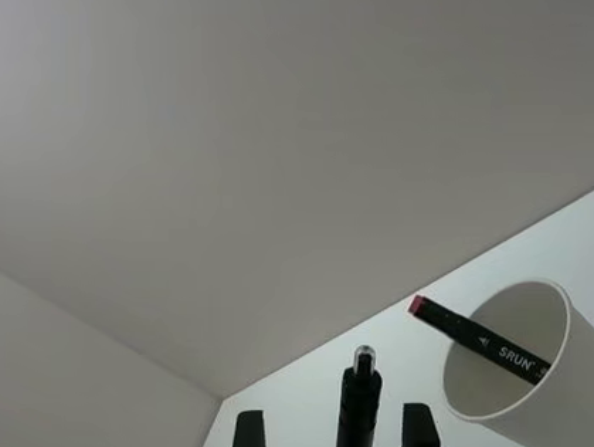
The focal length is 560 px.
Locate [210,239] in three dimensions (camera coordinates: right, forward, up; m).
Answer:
(-0.109, 0.711, -0.021)

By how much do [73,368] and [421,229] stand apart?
0.623 meters

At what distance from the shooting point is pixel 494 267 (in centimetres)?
56.4

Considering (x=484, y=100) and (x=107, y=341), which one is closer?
(x=484, y=100)

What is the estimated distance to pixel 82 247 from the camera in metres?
0.810

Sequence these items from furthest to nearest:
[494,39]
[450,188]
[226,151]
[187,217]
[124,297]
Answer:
[124,297]
[187,217]
[226,151]
[450,188]
[494,39]

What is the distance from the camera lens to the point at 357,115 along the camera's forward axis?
52.6 centimetres

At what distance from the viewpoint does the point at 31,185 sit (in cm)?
74.0

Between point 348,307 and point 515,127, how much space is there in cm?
33.3

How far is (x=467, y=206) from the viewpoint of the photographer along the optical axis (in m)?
0.559

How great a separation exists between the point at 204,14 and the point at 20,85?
25.3cm

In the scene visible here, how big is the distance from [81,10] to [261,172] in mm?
227

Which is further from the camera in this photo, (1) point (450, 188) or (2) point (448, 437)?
(1) point (450, 188)

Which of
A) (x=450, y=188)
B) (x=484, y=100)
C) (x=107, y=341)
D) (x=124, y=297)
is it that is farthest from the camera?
(x=107, y=341)

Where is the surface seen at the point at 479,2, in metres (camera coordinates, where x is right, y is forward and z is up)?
(0.137, 0.424, 0.165)

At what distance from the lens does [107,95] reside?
0.599 meters

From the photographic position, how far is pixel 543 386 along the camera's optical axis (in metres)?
0.254

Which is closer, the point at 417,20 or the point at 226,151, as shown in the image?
the point at 417,20

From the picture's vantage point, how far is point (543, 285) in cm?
30.7

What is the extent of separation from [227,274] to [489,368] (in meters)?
0.472

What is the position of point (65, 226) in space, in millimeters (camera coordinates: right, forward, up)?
(-319, 783, -5)

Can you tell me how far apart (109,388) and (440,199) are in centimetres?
64.5

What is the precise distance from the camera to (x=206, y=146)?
609 millimetres
